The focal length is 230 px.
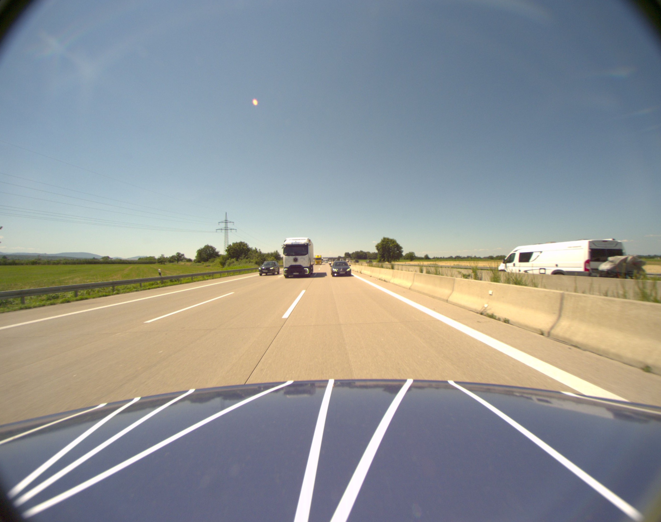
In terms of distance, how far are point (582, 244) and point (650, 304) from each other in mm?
10861

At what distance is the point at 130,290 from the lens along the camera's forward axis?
582 inches

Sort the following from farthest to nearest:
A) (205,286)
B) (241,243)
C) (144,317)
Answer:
(241,243), (205,286), (144,317)

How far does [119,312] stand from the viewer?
8509mm

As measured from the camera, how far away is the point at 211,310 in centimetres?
825

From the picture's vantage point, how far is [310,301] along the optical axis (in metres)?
9.64

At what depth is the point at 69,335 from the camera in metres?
5.79

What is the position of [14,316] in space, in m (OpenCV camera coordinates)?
(-11.58, 1.94, 8.47)

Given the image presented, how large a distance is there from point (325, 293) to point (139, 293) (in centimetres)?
1163

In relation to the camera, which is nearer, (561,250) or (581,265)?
(581,265)

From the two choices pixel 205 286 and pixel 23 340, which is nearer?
pixel 23 340

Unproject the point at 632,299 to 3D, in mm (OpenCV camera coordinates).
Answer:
(5399, 646, 4167)

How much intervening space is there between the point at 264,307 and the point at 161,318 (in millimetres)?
3177

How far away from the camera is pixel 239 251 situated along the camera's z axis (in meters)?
77.7

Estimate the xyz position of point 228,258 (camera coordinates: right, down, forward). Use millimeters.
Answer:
(-34618, -1762, 77575)

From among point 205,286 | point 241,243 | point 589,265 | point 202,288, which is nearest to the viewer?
point 589,265

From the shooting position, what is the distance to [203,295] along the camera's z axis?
1255cm

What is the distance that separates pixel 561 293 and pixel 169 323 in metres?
11.0

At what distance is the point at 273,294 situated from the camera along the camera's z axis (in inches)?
471

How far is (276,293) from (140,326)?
6.30 meters

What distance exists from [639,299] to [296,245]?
1994 cm

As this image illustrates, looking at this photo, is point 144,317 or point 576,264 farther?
point 576,264

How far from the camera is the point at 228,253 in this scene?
79176mm
